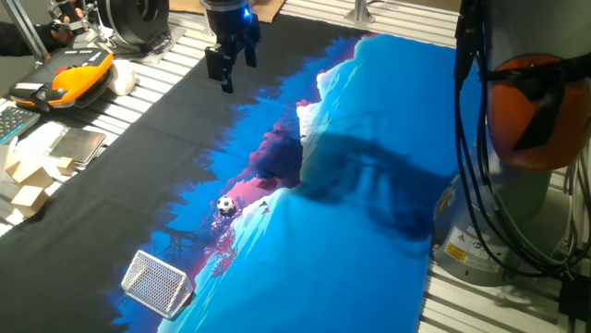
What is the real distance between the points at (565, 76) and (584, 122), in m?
0.057
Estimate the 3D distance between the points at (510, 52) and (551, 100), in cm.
6.8
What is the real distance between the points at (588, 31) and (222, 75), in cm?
53.3
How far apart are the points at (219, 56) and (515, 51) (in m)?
0.457
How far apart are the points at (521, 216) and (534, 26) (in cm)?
31.1
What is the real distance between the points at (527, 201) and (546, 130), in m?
0.206
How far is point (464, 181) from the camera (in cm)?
69.1
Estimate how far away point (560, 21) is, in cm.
42.8
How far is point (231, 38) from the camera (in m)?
0.742
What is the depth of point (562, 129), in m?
0.460
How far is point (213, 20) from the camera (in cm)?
71.0
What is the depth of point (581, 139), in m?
0.462
